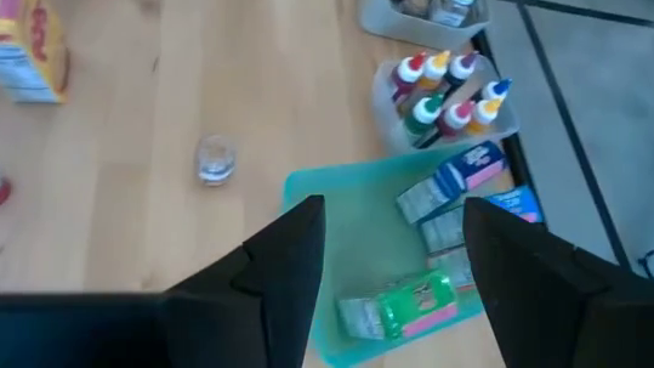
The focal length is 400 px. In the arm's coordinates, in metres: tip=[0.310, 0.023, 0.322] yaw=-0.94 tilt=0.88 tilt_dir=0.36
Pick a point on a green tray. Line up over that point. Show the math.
Green tray: pixel (376, 250)
Spot straight below the gripper: (266, 311)
Offset right in the picture ≈ 0.119 m
Offset up in the picture ≈ 0.072 m
Picture right, in the arm's axes = (cos(yaw), sin(yaw)) = (cos(-0.94), sin(-0.94)) = (0.590, -0.808)
Picture up, in the arm's axes = (-sin(yaw), cos(yaw)) = (0.808, 0.590)
Move = offset right × picture right + offset up × picture up = 0.119 × (0.590, -0.808) + 0.072 × (0.808, 0.590) = (0.128, -0.054) m
Target = tip + move = (0.310, 0.023) + (0.128, -0.054) = (0.438, -0.031) m
Distance to move = √(0.128² + (-0.054)²) = 0.139 m
Already lined up (within 0.02 m)? 0.139 ≥ 0.02, so no
